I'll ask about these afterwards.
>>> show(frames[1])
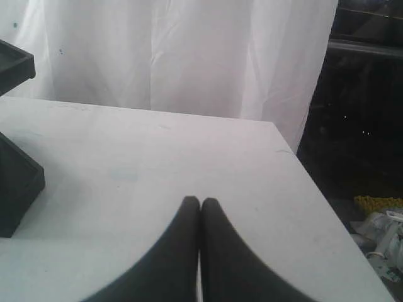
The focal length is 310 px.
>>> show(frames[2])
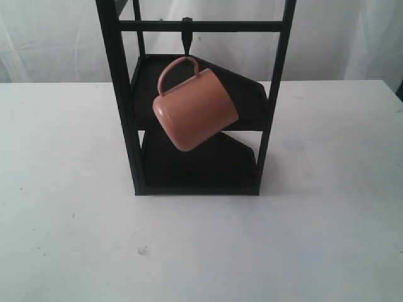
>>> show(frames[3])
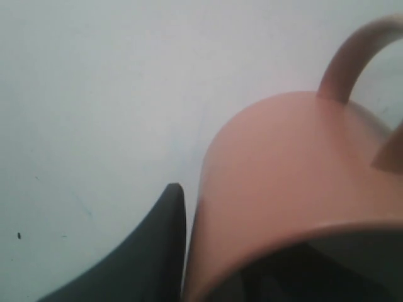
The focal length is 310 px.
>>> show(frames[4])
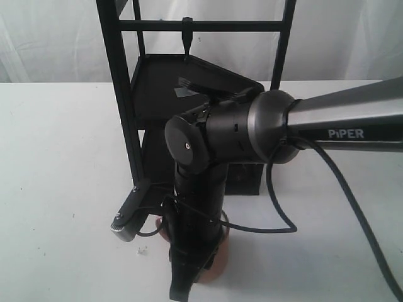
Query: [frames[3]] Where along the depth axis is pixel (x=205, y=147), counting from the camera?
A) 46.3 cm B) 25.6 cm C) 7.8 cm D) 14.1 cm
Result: D)
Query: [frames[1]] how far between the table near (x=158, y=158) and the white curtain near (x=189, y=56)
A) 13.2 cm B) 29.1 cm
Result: B)
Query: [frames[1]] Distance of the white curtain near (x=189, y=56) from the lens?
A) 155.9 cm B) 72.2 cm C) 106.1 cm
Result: B)
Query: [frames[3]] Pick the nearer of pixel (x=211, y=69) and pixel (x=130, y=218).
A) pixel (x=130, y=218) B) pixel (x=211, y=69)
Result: B)
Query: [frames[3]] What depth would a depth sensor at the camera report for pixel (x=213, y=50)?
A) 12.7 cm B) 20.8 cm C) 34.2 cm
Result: A)
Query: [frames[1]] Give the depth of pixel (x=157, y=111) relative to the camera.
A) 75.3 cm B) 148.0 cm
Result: A)
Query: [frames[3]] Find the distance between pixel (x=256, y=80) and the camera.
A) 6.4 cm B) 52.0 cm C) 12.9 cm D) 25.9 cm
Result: C)
